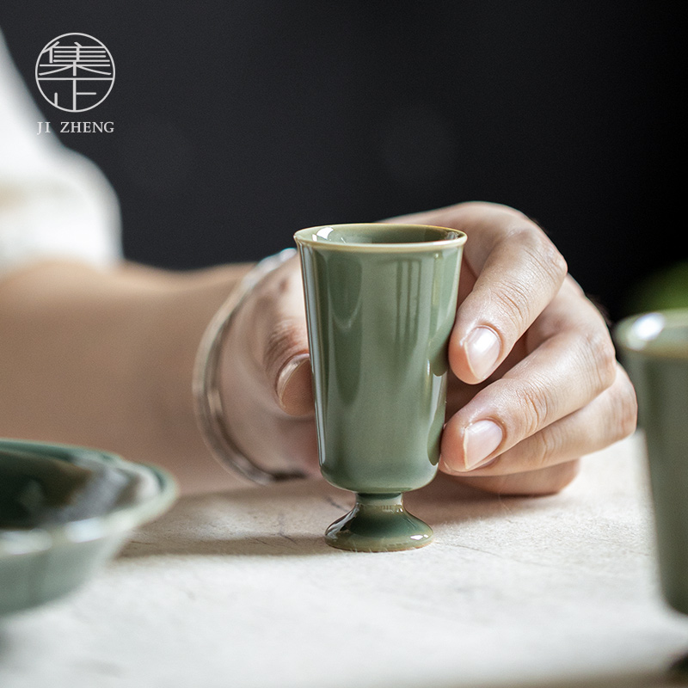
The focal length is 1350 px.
Measured from the camera, the cup foot at x=378, y=526 is 33.6 cm away.
Looking through the camera, the point at x=588, y=376 is about 36.5 cm away.
Measured from the camera, the closer of the green teacup at x=379, y=368 and the point at x=687, y=533 is the point at x=687, y=533.
